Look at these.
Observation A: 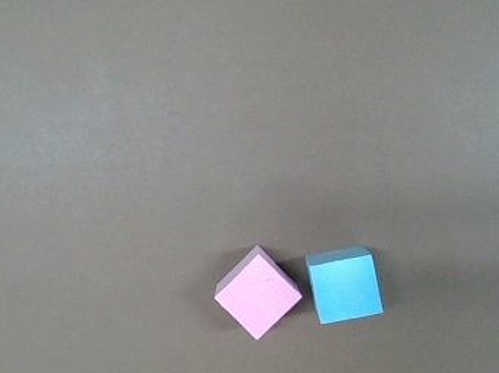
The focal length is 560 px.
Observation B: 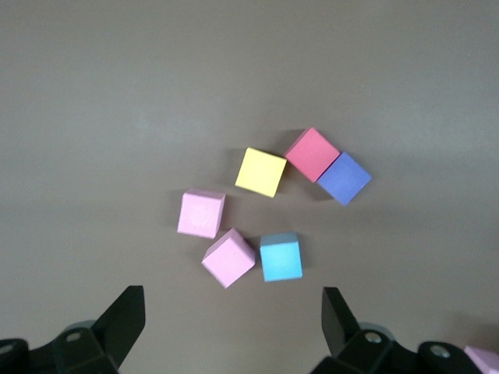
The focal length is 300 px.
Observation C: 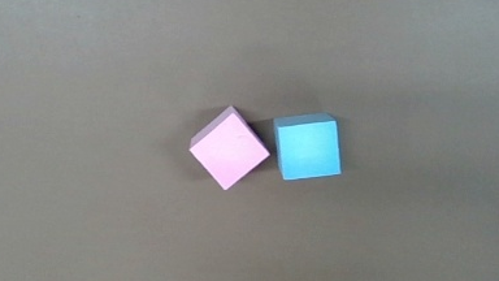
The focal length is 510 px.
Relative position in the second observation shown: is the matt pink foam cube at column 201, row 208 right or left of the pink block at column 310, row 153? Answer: left
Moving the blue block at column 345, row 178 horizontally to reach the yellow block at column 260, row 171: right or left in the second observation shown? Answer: left
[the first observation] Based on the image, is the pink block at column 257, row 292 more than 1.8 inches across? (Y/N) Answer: Y.
